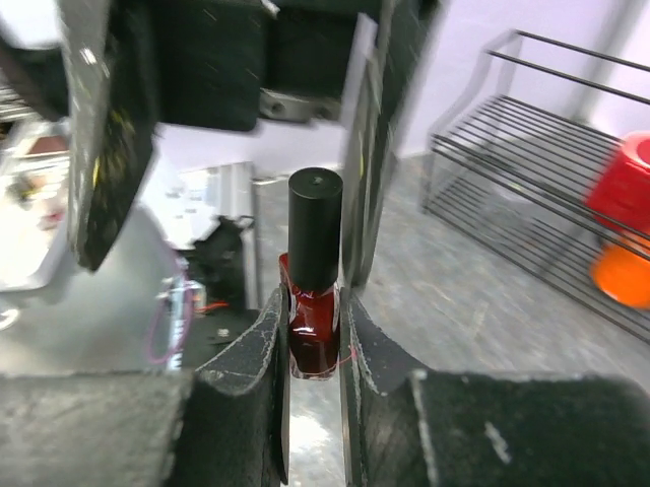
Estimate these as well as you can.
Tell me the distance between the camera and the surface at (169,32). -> 13.8cm
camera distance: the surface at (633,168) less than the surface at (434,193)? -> yep
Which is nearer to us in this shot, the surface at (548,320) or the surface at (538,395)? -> the surface at (538,395)
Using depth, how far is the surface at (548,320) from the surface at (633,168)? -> 23.2cm
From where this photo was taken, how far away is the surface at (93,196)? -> 10.1cm
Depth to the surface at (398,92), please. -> 11.3cm
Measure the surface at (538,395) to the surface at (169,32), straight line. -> 15.5cm
